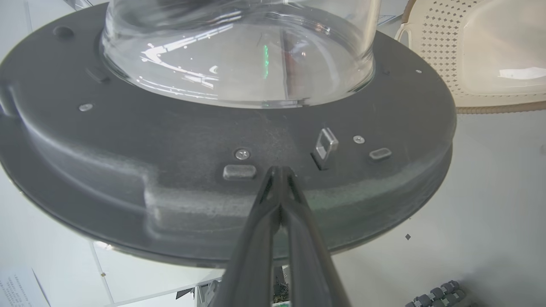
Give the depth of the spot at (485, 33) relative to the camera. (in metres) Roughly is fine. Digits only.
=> 0.29
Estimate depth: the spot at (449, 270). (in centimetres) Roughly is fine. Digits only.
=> 46
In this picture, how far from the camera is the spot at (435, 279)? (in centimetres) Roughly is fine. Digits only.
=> 49
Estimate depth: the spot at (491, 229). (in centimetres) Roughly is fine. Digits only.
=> 38
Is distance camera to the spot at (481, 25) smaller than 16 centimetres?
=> no
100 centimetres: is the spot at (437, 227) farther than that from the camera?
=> no
